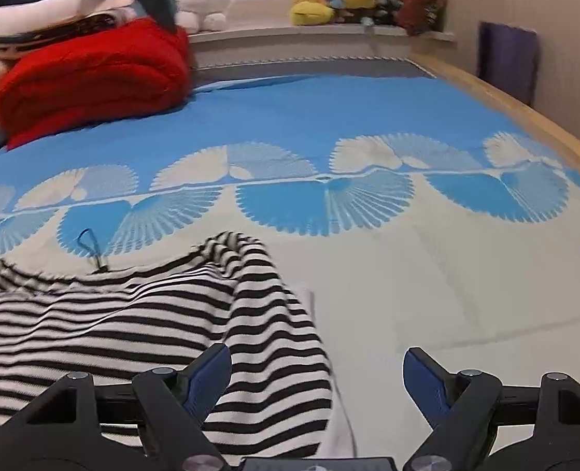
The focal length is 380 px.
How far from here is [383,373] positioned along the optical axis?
0.960ft

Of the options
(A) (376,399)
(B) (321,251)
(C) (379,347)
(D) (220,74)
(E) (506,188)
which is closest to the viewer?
(A) (376,399)

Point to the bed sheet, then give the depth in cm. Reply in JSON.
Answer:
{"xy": [476, 287], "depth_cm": 36.5}

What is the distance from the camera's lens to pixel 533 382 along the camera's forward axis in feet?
0.861

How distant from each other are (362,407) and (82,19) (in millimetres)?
1113

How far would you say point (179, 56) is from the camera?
94.7 centimetres

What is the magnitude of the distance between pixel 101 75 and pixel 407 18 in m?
1.075

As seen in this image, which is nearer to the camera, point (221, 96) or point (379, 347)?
point (379, 347)

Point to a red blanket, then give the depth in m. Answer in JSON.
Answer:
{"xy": [98, 70], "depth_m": 0.822}

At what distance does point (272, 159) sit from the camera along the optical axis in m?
0.643

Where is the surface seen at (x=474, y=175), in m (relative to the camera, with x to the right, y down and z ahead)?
(0.291, -0.100, 0.567)

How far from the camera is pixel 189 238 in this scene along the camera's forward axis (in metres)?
0.473

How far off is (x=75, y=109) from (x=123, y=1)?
363 millimetres

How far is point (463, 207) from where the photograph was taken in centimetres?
49.1

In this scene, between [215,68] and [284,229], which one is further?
[215,68]

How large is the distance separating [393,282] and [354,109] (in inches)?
22.54

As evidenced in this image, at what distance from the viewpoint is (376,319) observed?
34.3 cm

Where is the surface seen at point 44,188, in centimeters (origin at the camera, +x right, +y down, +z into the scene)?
(-48.4, -10.1, 65.0)

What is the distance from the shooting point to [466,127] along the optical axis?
73.5cm
